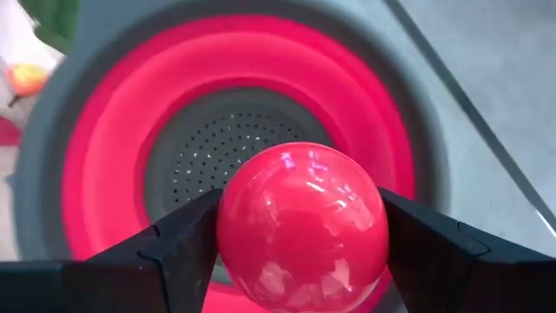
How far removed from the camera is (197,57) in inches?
6.56

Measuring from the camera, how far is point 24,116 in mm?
310

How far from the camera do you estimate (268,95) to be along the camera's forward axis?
206 millimetres

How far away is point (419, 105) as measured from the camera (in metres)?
0.16

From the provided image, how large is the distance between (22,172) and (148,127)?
0.07 metres

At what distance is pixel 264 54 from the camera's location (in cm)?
17.6

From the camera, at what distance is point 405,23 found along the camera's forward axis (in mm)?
460

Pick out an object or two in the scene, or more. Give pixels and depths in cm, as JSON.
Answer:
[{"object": "red apple", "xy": [301, 228], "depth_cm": 7.6}]

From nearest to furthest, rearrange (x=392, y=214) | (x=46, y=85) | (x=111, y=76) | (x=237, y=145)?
(x=392, y=214), (x=46, y=85), (x=111, y=76), (x=237, y=145)

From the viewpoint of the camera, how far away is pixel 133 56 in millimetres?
141

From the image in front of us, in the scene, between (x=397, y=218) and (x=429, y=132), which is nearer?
(x=397, y=218)

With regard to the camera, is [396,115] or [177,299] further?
[396,115]

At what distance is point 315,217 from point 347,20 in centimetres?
12.1

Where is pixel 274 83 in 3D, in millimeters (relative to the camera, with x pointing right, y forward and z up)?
(-1, 196, 49)

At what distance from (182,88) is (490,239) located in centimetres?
16.6

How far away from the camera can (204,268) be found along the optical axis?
85mm

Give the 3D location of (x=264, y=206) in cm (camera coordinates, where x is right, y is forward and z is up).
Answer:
(-0.3, 7.8, -1.4)

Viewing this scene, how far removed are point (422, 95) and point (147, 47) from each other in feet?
0.49
